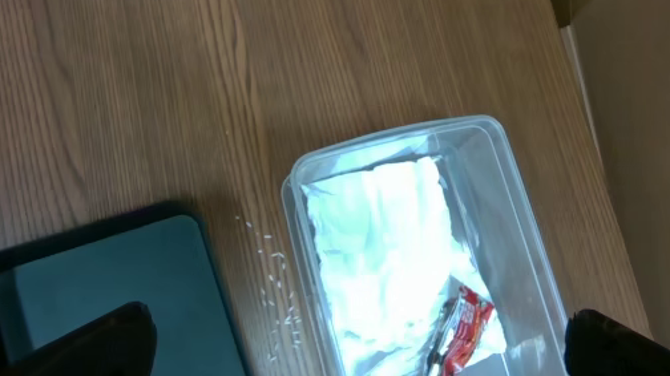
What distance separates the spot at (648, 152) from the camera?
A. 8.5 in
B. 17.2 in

B.

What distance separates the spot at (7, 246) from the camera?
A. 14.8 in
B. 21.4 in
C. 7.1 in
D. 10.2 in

A.

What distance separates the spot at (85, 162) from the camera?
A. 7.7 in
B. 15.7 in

B.

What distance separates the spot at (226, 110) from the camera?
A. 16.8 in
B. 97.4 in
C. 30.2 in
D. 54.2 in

A.

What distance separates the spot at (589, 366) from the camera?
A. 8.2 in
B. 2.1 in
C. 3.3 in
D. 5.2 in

C.

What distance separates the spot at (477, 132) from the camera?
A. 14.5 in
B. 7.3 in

A.

